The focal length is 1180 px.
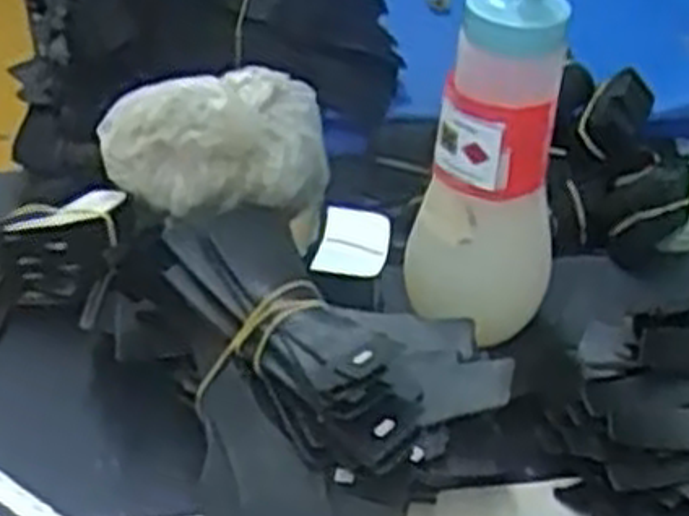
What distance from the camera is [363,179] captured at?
727 mm

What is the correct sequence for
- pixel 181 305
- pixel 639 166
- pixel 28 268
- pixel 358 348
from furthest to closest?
pixel 639 166, pixel 28 268, pixel 181 305, pixel 358 348

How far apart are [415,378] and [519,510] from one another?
75 mm

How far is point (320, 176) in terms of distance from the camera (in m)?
0.65

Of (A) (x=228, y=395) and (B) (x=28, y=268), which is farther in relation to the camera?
(B) (x=28, y=268)

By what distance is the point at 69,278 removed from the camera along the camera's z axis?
1.905 feet

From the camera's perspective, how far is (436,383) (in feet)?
1.66

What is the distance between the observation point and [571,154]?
0.71 m

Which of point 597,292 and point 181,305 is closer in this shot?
point 181,305

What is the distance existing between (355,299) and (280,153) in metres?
0.12

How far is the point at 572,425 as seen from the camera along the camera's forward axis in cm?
51.1

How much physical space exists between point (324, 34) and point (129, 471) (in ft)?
1.04

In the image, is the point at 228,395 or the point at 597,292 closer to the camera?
the point at 228,395

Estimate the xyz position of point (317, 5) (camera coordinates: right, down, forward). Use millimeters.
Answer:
(-15, -151, 723)

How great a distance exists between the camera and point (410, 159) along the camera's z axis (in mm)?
710

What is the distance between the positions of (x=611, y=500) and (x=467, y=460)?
0.228 ft

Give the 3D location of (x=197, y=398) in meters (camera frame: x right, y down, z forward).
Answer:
(-0.063, 0.060, 0.511)

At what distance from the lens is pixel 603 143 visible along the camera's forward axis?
692 mm

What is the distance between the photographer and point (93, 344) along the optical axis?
0.56 m

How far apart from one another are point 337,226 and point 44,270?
0.14 m

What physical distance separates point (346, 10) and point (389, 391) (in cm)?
34.9

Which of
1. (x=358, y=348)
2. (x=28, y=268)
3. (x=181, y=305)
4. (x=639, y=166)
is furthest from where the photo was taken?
(x=639, y=166)

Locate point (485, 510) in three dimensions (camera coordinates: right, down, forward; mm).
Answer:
(61, 110, 509)
